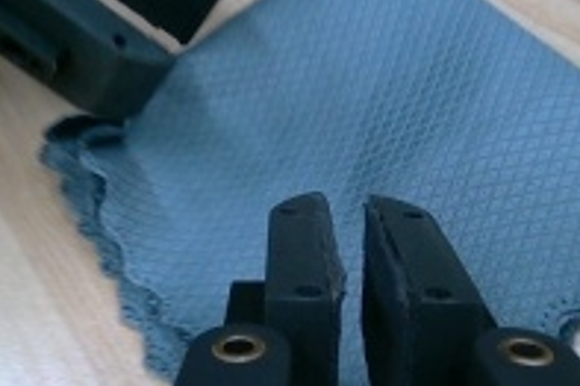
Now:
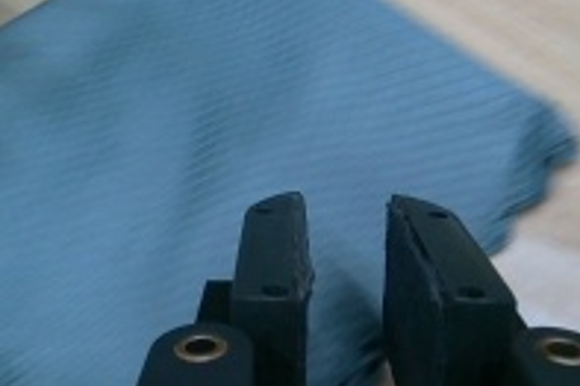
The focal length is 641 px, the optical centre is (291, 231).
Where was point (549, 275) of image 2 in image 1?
out of view
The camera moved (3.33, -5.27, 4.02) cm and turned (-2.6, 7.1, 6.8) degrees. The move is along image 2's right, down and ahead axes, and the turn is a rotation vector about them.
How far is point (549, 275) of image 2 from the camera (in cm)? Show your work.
Match in image 1: out of view, so can't triangulate
Estimated depth ≈ 12.3 cm
